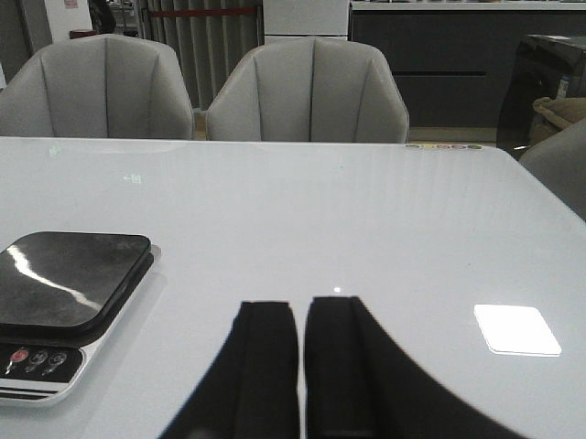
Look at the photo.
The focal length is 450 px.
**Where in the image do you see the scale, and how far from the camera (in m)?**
(69, 294), 0.374 metres

